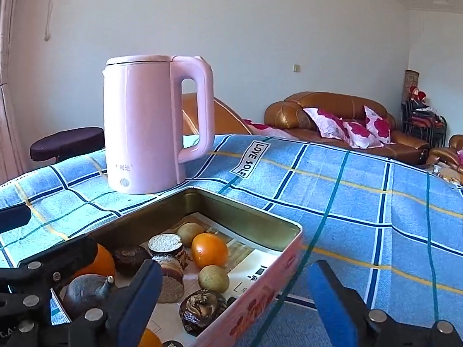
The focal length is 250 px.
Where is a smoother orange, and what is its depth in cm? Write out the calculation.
Position in the image: (209, 248)
Edge pixels: (191, 252), (227, 248)
Span in pixels = sqrt((227 - 191)^2 + (252 - 248)^2) = 36 px
Actual span ≈ 3.4 cm
Distance = focal length * actual span / span in pixels = 250 * 3.4 / 36 = 23.6 cm
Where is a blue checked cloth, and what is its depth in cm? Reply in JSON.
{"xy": [427, 250], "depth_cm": 24.9}
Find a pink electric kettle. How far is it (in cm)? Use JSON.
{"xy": [147, 155], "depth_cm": 36.7}
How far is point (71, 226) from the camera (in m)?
0.28
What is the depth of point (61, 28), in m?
1.41
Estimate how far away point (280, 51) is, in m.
2.35
